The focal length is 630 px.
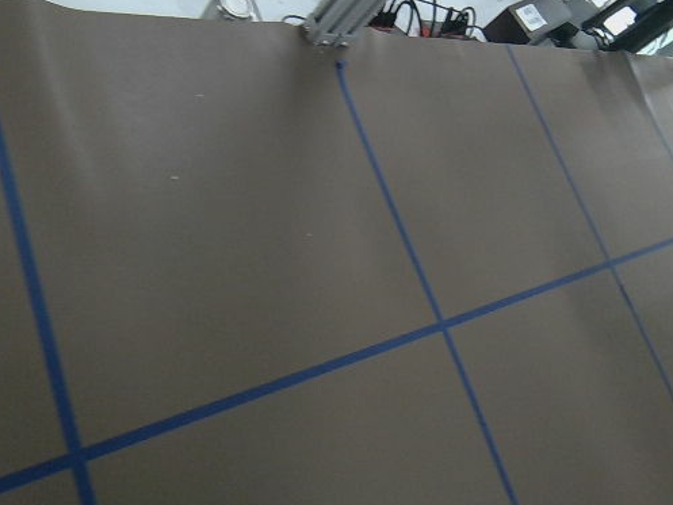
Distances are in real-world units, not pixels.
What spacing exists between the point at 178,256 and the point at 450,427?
1.075 ft

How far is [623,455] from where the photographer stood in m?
0.80

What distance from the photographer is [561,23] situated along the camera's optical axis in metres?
1.28

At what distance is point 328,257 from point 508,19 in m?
0.78

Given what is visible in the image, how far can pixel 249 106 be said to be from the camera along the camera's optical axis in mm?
669

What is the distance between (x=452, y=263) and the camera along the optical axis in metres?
0.76

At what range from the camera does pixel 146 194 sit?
564mm

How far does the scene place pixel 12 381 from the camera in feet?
1.47

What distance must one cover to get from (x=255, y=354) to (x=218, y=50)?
333 mm

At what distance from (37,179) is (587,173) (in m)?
0.83

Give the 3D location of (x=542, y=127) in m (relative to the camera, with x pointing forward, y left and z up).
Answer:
(0.999, -0.327, 0.198)

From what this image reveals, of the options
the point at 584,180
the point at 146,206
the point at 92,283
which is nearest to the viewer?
the point at 92,283

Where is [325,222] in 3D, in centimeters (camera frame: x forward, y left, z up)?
(66.6, 1.1, 3.2)

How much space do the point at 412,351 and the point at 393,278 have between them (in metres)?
0.08

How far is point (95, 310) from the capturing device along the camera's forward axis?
499 millimetres

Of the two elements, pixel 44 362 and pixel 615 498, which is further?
pixel 615 498

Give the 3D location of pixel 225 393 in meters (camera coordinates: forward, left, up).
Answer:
(0.533, 0.094, -0.119)

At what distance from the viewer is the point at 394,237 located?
714mm

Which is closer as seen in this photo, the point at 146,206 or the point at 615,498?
the point at 146,206

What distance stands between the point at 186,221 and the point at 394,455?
296mm

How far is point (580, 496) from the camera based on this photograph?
2.378ft

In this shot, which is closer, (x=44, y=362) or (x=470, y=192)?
(x=44, y=362)

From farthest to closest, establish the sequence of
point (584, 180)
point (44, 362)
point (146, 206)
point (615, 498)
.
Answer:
point (584, 180)
point (615, 498)
point (146, 206)
point (44, 362)
